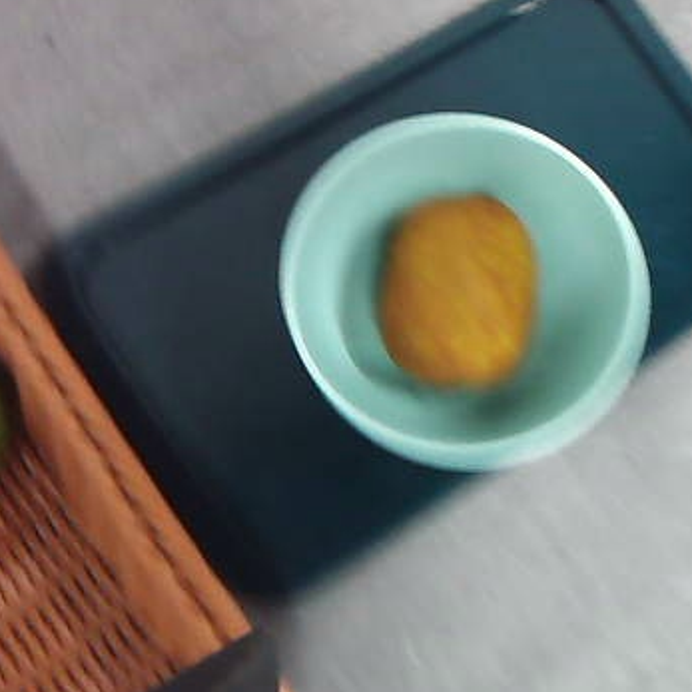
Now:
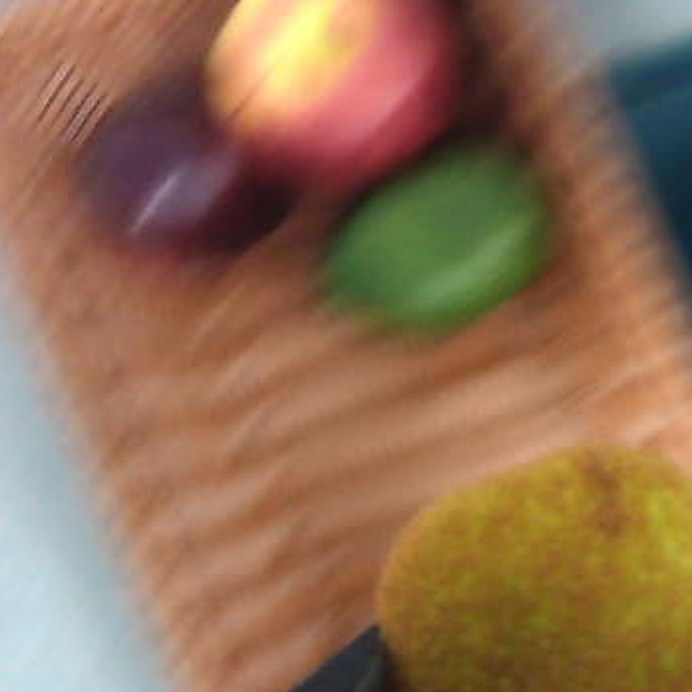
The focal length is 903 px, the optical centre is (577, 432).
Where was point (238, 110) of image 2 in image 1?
out of view
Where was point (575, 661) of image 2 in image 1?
out of view
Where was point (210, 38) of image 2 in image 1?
out of view
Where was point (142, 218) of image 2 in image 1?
out of view
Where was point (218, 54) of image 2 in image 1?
out of view
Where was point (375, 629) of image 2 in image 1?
on the gripper
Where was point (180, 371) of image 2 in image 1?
out of view
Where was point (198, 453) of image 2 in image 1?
out of view
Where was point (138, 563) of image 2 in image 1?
out of view
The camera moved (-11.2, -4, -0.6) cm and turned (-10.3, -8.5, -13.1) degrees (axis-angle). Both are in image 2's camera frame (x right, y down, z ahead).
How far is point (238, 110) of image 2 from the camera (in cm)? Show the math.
Match in image 1: out of view, so can't triangulate
Estimated depth ≈ 29.1 cm
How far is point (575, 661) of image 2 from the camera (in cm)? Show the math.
Match in image 1: out of view, so can't triangulate
Estimated depth ≈ 11.1 cm
